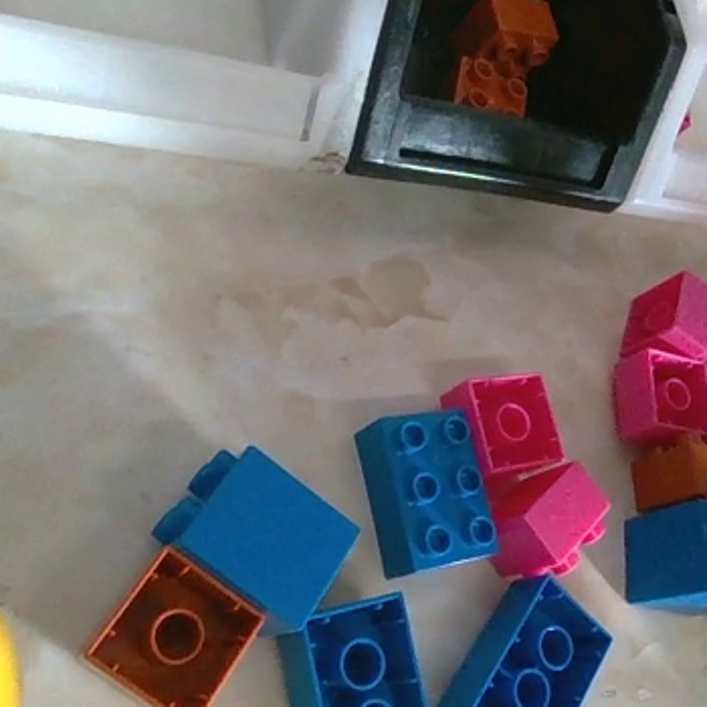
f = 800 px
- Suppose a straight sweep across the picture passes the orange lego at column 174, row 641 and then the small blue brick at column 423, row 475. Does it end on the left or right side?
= right
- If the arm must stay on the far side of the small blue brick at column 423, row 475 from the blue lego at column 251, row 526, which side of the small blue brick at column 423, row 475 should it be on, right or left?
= right
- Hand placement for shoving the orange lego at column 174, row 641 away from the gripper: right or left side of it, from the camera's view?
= right
